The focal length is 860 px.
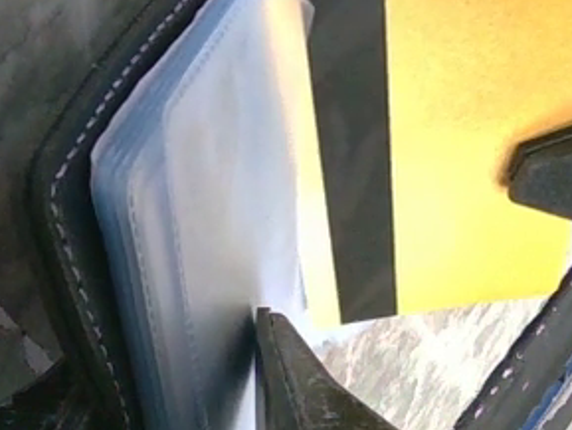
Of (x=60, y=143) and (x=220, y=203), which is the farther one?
(x=220, y=203)

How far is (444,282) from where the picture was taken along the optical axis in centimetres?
17.8

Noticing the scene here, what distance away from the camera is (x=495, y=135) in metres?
0.153

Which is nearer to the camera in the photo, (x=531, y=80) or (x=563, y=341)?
(x=531, y=80)

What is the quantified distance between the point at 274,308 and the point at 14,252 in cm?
5.2

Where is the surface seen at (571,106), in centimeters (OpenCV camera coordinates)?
(4.8, -1.8, 14.9)

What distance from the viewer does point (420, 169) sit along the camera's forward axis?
157 mm

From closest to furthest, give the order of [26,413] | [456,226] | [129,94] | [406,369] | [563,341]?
[26,413]
[129,94]
[456,226]
[406,369]
[563,341]

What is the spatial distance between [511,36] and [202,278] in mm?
62

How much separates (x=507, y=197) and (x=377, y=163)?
0.084ft

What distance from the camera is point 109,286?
0.363 feet

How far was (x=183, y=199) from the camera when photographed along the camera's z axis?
0.118 metres

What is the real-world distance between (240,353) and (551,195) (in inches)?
2.45

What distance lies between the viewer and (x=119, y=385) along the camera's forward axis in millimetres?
113

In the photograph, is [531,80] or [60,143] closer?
[60,143]

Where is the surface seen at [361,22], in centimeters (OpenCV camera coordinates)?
(1.2, -3.0, 13.6)

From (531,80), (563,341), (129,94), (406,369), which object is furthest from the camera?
(563,341)

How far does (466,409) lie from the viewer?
1.039 ft

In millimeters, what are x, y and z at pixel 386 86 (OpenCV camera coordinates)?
(17, -21, 145)

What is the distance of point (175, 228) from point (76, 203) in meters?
0.016

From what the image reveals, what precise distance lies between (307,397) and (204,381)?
34mm

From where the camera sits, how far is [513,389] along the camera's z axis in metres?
0.345

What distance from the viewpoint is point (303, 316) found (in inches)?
6.87
